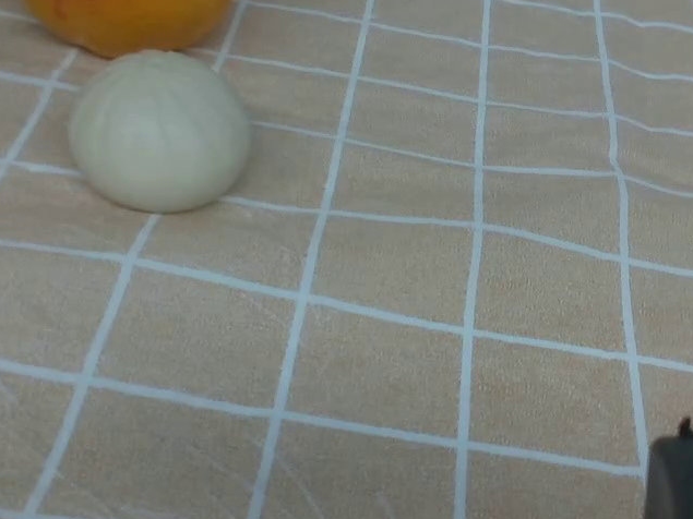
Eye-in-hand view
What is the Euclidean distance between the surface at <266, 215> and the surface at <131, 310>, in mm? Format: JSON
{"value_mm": 55}
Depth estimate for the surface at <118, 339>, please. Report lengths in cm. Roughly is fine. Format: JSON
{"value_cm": 26}
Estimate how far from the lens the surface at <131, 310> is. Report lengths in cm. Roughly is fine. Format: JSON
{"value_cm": 27}
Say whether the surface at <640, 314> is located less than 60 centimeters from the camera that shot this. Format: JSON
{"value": true}
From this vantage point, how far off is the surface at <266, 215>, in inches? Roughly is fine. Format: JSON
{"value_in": 12}
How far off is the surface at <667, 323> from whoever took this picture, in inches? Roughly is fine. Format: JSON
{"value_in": 12}
